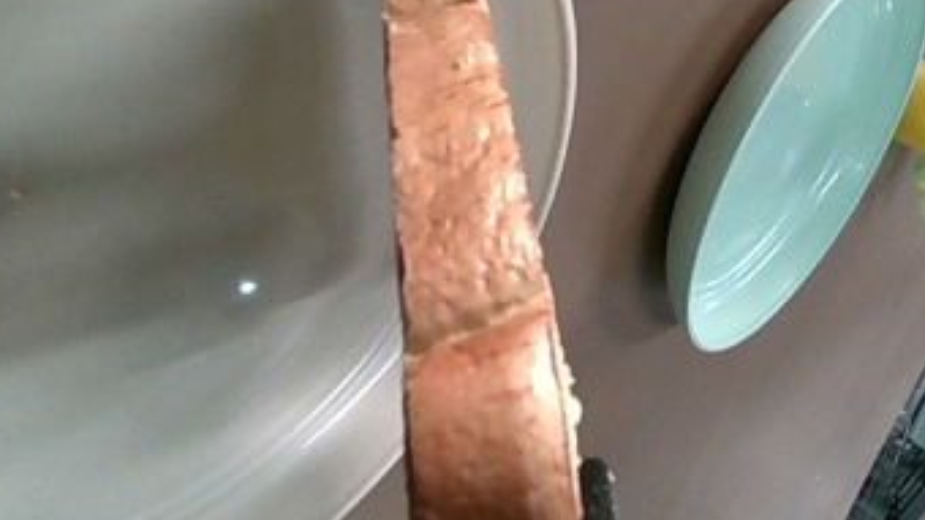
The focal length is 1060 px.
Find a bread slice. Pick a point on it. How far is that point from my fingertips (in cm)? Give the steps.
Where the fingertips would meet: at (519, 517), depth ≈ 16.4 cm
Bread slice: at (496, 507), depth ≈ 11.7 cm
Ahead = object depth − fingertip depth = 11.7 − 16.4 = -4.7 cm
Right of the fingertips ≈ 0.0 cm
Down from the fingertips ≈ -1.9 cm
Straight-line distance = √(ahead² + right² + down²) = √((-4.7)² + 0.0² + (-1.9)²) = 5.1 cm
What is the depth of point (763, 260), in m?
0.531
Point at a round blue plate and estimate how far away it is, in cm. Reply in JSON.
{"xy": [803, 121], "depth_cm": 50.0}
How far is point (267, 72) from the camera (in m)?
0.216
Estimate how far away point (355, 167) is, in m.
0.254
